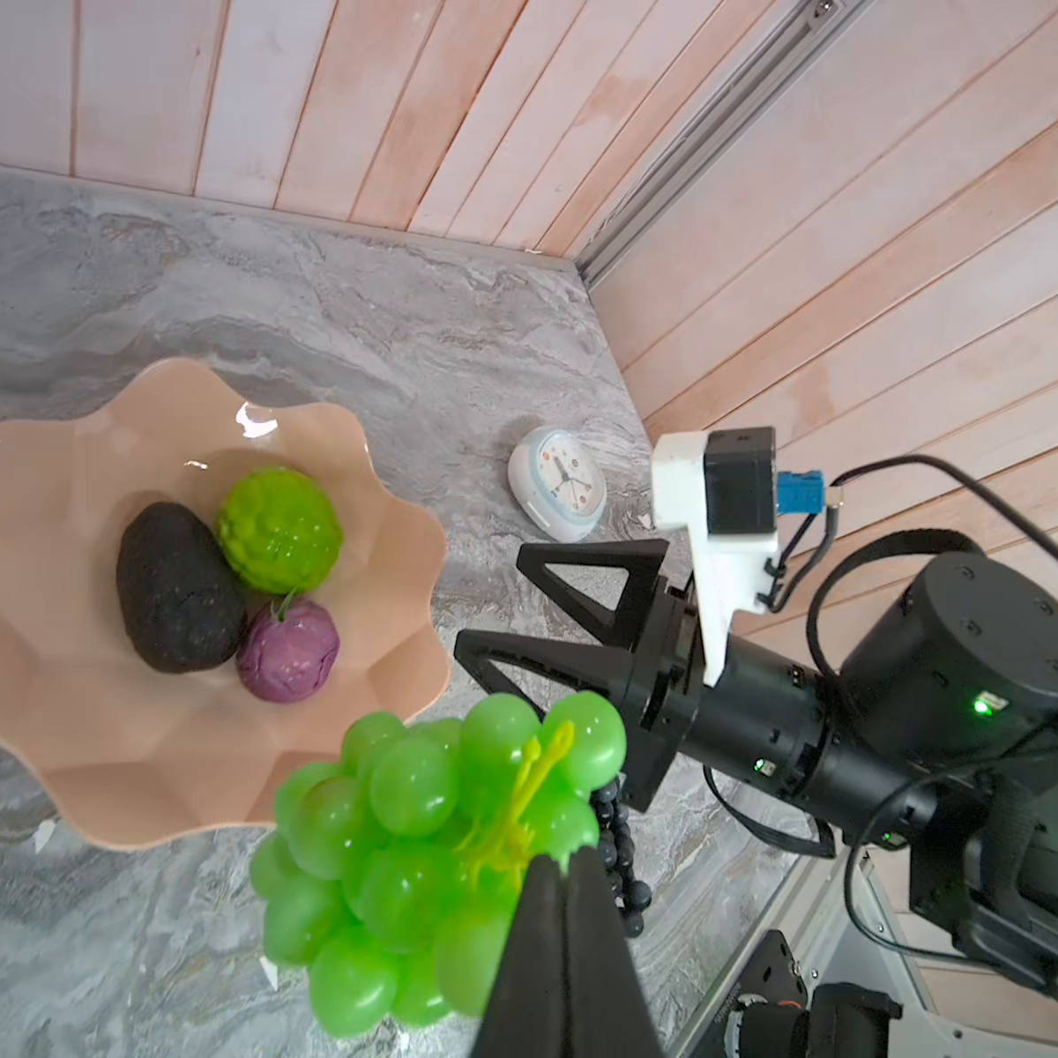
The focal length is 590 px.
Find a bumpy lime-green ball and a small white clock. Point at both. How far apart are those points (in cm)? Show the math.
Bumpy lime-green ball: pixel (276, 526), depth ≈ 32.3 cm
Small white clock: pixel (558, 487), depth ≈ 54.5 cm
Offset across the image ≈ 15.6 cm
Depth offset = 54.5 − 32.3 = 22.2 cm
Distance = √(offset across the image² + depth offset²) = √(15.6² + 22.2²) = 27.1 cm
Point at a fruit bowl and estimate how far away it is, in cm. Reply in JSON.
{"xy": [159, 758], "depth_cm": 30.3}
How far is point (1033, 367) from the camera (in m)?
0.537
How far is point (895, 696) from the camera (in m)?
0.212
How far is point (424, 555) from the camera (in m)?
0.396
